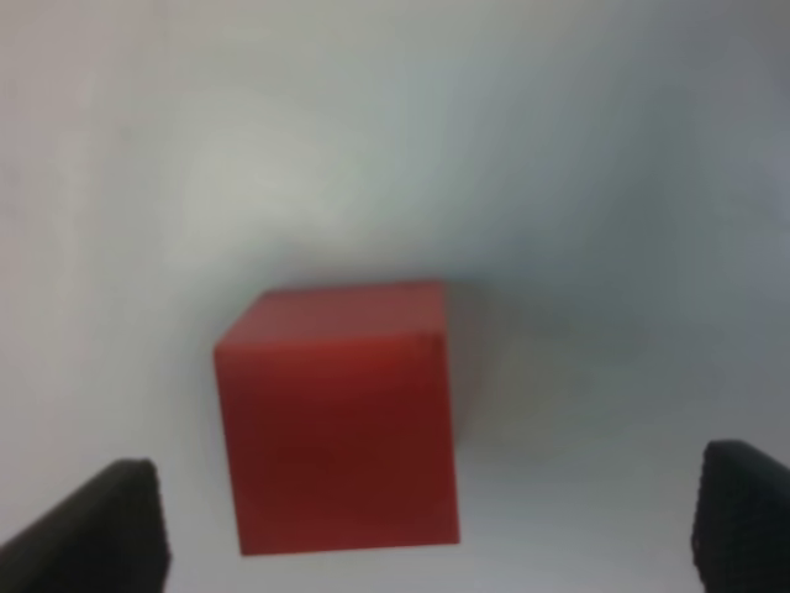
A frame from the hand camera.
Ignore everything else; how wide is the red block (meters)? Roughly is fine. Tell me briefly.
The width across the red block works out to 0.04 metres.

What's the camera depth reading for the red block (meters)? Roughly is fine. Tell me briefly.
The distance from the camera to the red block is 0.13 metres.

